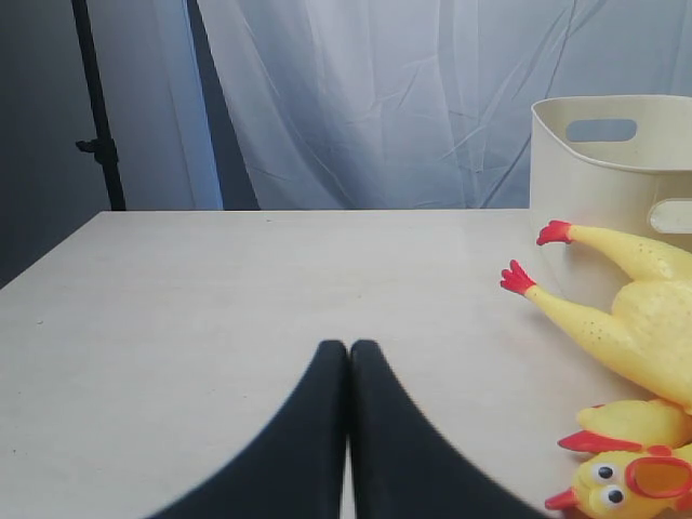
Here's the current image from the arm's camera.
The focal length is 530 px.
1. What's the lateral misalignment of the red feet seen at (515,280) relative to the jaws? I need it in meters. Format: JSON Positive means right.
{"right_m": 0.143}
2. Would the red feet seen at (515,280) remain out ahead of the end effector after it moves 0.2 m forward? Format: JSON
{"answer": true}
